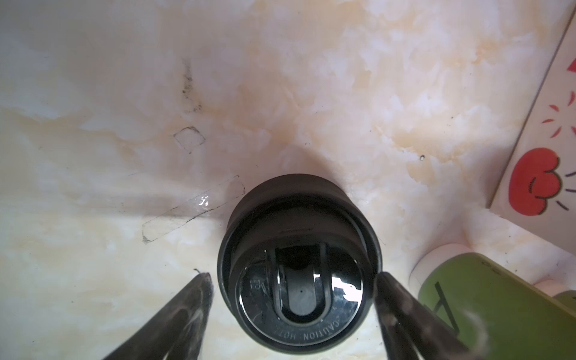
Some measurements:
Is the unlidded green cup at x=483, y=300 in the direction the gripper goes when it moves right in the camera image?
yes

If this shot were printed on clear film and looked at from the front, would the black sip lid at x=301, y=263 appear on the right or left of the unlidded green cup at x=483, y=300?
left

